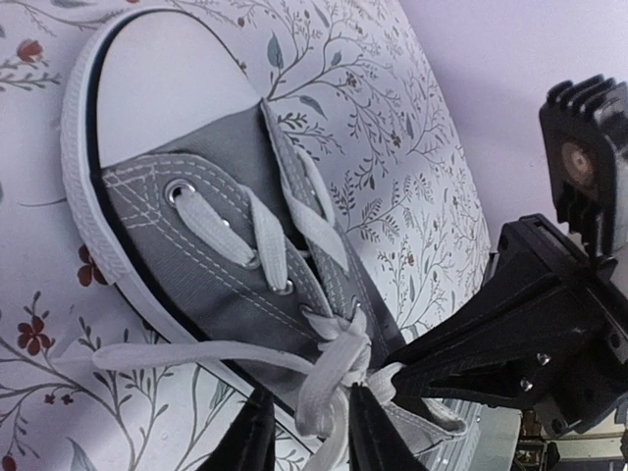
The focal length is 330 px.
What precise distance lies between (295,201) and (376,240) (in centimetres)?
14.7

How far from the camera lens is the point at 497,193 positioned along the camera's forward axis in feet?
1.773

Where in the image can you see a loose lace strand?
[186,355]

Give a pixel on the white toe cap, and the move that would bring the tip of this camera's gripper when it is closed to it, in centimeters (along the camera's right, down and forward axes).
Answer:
(177, 69), offset (-4.4, -10.5, 0.1)

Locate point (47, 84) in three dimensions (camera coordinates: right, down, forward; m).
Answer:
(-0.104, -0.057, 0.095)

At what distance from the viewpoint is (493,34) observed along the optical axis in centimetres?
42.8

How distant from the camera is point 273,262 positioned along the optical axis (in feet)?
0.361

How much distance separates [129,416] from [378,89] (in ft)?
1.046

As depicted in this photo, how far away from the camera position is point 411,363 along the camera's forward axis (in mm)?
120

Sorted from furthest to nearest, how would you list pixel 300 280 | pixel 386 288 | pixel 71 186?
pixel 386 288 > pixel 300 280 > pixel 71 186

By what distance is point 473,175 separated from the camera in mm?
551

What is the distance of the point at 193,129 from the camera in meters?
0.097

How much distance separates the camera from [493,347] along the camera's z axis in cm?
10.5

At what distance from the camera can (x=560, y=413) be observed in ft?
0.341

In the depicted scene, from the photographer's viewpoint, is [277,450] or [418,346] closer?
[418,346]

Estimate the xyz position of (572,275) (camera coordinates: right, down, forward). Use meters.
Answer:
(0.109, 0.018, 0.110)

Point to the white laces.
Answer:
[319, 235]

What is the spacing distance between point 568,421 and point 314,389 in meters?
0.116

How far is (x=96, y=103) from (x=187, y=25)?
0.146 ft

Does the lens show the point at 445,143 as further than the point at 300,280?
Yes
